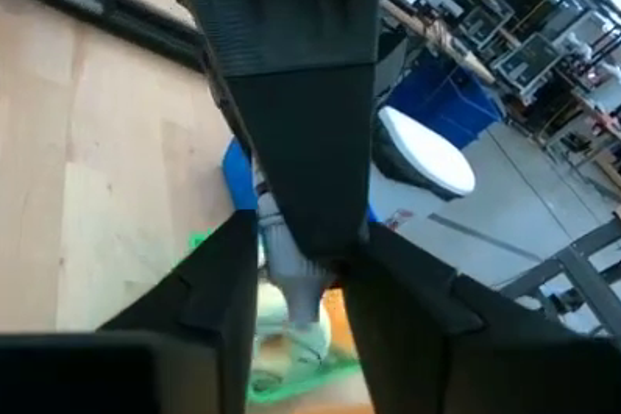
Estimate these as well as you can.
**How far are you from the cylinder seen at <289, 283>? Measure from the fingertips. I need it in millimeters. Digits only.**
12

